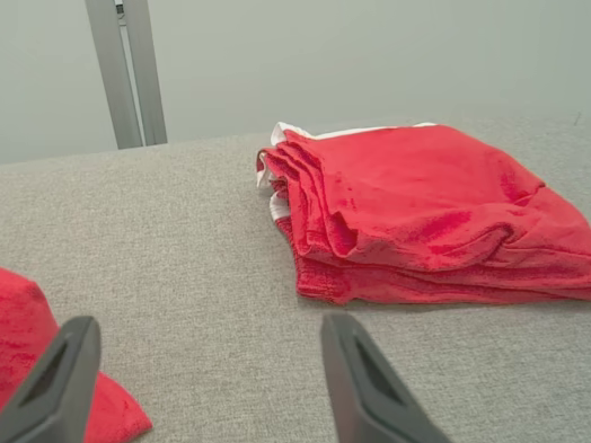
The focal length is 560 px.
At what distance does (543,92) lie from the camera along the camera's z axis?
89.8cm

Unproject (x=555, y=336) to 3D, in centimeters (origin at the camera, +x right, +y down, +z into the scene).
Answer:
(12.5, 5.7, 29.2)

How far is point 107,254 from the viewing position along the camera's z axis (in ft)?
1.10

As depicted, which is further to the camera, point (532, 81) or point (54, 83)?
point (532, 81)

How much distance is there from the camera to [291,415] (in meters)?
0.24

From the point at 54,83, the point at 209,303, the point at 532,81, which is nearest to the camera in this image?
the point at 209,303

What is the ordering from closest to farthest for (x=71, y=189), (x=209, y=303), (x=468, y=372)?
(x=468, y=372) → (x=209, y=303) → (x=71, y=189)

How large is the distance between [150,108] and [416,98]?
0.38m

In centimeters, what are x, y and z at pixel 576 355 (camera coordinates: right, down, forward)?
(13.1, 6.4, 28.3)

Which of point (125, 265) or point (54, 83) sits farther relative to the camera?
point (54, 83)

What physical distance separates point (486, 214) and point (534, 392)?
9.1 cm

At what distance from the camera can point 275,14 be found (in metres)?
0.77

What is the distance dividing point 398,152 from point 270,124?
1.602ft

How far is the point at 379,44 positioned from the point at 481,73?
158mm

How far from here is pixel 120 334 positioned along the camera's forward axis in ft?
0.91

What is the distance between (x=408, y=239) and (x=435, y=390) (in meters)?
0.07

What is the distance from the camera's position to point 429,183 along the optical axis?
1.177 ft

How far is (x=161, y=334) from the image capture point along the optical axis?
0.28 meters

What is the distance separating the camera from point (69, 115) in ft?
2.52

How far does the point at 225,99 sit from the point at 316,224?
560 millimetres

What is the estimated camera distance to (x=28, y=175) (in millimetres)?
460

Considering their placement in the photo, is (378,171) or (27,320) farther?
(378,171)

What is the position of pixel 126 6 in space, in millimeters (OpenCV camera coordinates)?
(-216, -278, 720)
